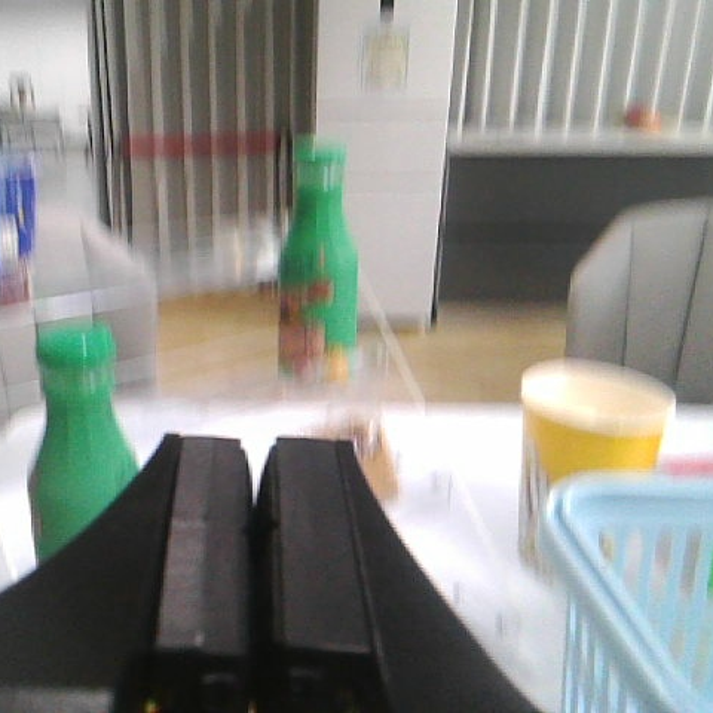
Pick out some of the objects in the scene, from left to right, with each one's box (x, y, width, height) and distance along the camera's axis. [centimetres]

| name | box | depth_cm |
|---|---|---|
| green bottle | [30, 325, 108, 236] | 41.0 |
| green bottle | [279, 137, 79, 243] | 55.9 |
| yellow cup | [520, 359, 156, 211] | 60.0 |

